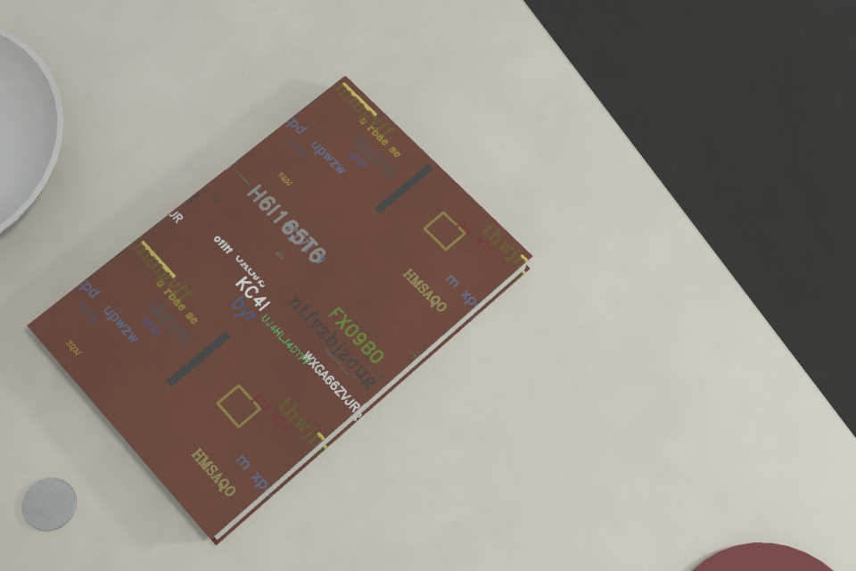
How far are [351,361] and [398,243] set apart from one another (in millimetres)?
64

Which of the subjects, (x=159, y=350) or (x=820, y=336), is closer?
(x=159, y=350)

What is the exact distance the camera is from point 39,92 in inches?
24.61

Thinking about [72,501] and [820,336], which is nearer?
[72,501]

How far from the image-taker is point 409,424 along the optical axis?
1.915 feet

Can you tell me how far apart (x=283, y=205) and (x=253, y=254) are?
1.15 inches

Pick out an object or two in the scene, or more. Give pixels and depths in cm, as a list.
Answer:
- coin [49,504]: 56.7 cm

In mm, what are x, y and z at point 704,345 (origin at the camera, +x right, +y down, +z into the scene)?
(133, 29, 599)

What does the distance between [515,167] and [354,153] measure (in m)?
0.083

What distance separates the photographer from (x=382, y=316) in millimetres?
586

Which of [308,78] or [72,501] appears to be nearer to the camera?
[72,501]

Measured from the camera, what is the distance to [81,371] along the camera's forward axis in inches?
22.65

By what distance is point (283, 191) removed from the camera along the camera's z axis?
61.0cm

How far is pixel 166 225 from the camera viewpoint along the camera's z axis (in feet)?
1.978

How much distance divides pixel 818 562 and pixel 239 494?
0.261 metres

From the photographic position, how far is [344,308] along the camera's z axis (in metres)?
0.587

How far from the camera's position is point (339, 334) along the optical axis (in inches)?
22.94

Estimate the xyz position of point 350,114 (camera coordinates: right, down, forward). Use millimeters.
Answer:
(-39, -86, 626)
